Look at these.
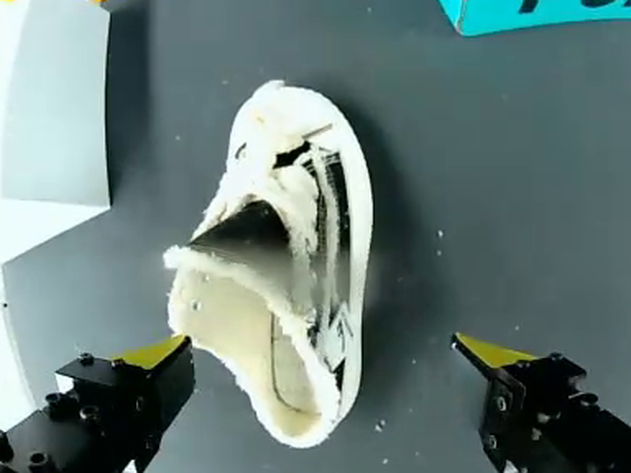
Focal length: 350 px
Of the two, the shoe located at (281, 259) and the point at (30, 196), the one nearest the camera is the shoe located at (281, 259).
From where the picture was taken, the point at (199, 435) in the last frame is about 12 inches away.
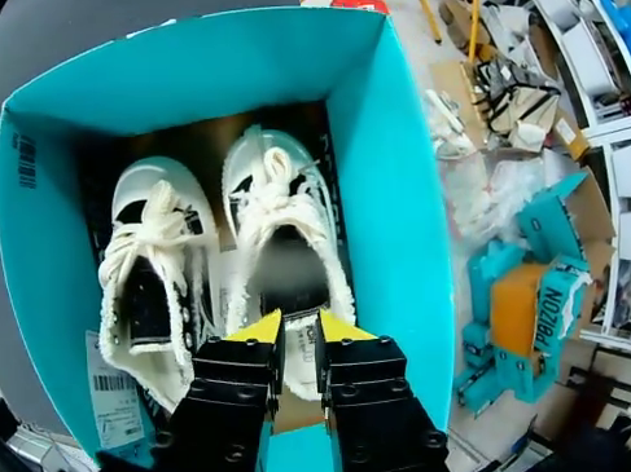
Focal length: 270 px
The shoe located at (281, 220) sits 7 inches from the camera.
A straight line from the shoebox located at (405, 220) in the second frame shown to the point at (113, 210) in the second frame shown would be 9 inches long.
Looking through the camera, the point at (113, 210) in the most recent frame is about 8 inches away.
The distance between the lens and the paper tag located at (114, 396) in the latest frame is 7 inches.
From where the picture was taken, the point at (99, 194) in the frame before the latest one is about 13 inches away.
